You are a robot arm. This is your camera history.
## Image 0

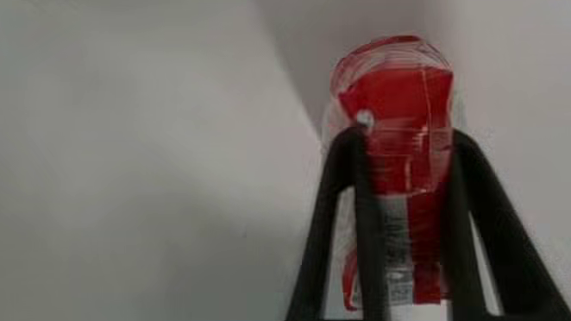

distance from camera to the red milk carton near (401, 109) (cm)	10.7
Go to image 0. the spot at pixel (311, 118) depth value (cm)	19.5
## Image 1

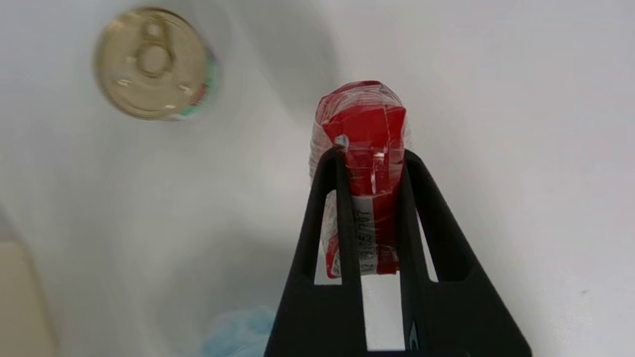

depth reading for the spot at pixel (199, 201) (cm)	27.2
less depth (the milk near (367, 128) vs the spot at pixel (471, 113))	milk near (367, 128)
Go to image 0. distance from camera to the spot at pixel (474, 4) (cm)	17.7
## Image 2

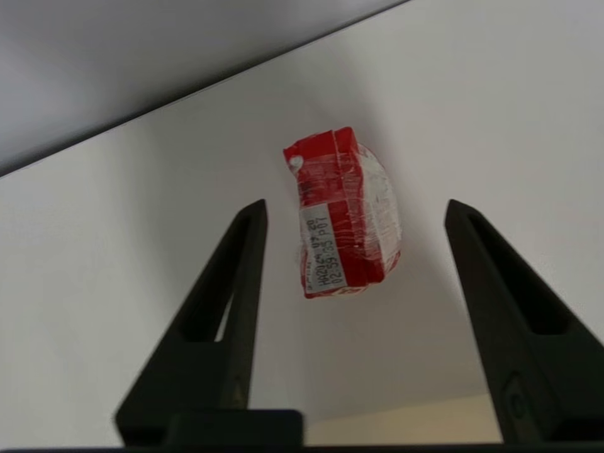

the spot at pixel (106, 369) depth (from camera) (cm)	23.6
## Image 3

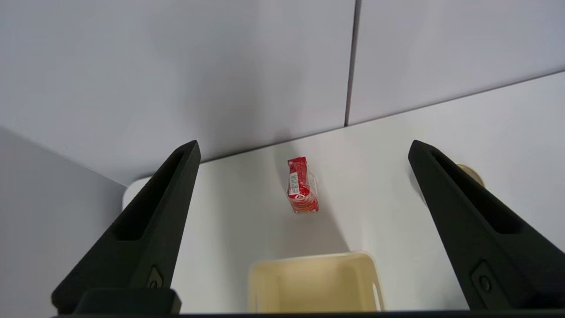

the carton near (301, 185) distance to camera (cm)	33.5
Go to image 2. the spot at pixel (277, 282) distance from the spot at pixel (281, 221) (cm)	3.2
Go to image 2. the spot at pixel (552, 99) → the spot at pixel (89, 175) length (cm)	25.2
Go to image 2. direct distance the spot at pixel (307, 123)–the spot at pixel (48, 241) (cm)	16.6
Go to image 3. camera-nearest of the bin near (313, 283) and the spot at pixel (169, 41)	spot at pixel (169, 41)
